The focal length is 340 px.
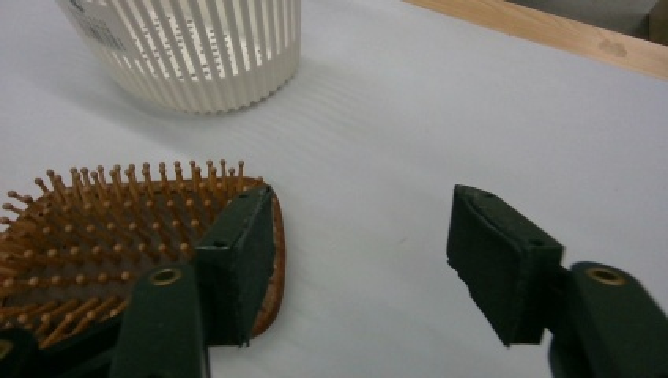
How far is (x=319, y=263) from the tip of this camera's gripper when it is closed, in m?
0.068

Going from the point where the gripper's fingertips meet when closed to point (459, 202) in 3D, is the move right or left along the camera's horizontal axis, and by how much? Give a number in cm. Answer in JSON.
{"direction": "right", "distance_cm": 2.6}

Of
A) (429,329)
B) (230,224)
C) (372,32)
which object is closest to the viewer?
(230,224)

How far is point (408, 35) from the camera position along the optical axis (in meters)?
0.280

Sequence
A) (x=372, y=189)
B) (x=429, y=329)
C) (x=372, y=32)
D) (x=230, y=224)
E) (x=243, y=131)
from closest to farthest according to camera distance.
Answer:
1. (x=230, y=224)
2. (x=429, y=329)
3. (x=372, y=189)
4. (x=243, y=131)
5. (x=372, y=32)

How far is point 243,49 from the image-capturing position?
0.192m

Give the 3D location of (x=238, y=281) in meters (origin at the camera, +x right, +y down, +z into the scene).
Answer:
(-0.020, 0.019, 0.071)

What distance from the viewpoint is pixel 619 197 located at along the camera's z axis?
199 mm

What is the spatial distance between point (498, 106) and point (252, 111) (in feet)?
0.555

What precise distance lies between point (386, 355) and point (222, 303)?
0.339ft

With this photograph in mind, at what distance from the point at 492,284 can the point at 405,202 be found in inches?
4.49

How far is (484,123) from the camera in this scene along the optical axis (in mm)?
228

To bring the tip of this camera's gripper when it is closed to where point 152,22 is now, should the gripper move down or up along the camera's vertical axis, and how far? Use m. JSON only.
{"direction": "up", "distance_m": 0.086}

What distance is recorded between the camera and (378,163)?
8.14 inches

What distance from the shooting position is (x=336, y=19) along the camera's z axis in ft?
0.947

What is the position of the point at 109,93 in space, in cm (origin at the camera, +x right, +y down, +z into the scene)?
(-15.2, -6.5, 23.1)

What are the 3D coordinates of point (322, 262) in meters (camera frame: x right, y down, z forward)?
(-0.005, 0.037, 0.171)

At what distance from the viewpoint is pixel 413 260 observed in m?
0.173

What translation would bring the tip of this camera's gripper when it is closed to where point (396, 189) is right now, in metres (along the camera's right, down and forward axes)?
(0.027, -0.006, 0.084)

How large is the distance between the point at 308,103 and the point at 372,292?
13.3cm

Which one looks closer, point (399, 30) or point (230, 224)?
point (230, 224)

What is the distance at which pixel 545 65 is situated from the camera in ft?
0.869

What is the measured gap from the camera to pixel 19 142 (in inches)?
8.06

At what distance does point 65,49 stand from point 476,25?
32.7 cm

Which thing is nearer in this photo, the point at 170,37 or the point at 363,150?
the point at 170,37

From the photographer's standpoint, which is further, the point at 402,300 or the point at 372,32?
the point at 372,32

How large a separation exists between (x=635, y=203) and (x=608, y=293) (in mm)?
186
